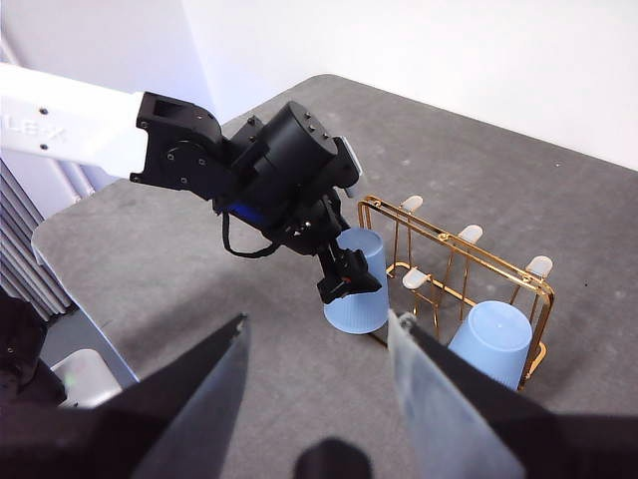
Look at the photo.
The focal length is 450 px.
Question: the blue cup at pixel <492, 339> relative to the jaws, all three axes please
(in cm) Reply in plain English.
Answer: From the current fingertip position, the blue cup at pixel <492, 339> is reached by moving 14.8 cm to the right, 15.7 cm down and 22.5 cm forward.

